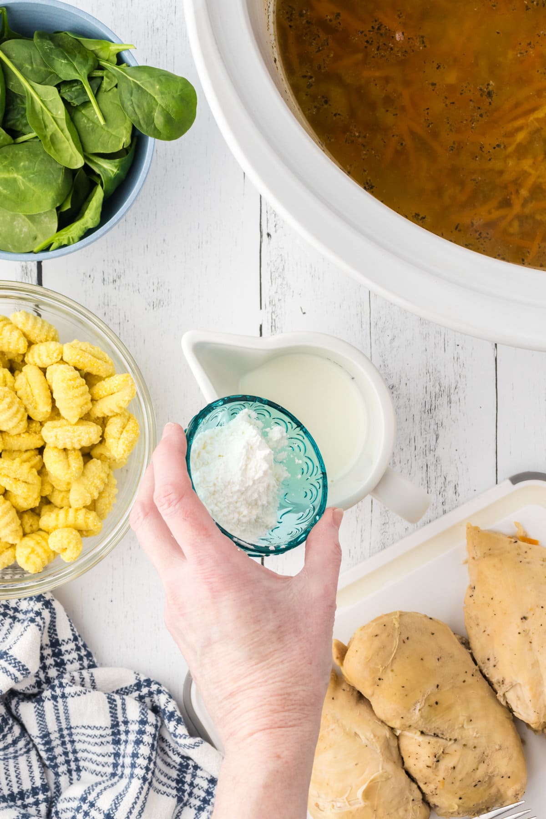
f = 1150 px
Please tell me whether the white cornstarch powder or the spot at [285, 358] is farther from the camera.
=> spot at [285, 358]
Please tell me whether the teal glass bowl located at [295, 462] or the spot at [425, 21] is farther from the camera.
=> teal glass bowl located at [295, 462]
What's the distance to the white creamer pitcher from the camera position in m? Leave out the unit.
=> 0.59
